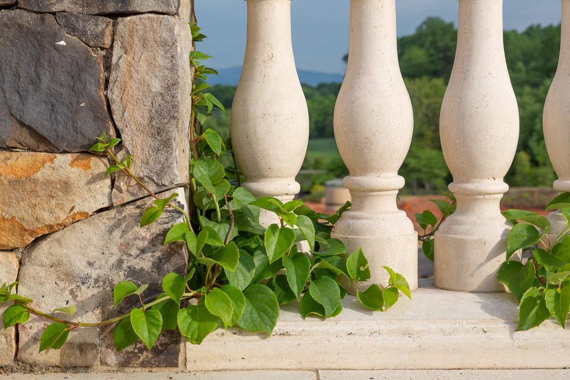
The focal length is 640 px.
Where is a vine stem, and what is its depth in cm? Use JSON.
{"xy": [104, 322], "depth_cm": 93.5}
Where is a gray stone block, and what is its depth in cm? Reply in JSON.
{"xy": [152, 101], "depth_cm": 95.9}
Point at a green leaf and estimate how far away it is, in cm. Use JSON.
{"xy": [259, 310], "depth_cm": 95.1}
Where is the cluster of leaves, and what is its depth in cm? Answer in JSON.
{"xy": [433, 223], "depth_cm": 122.6}
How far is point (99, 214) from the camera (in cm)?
96.6
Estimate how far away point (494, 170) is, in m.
1.082
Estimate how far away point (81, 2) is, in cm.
95.1
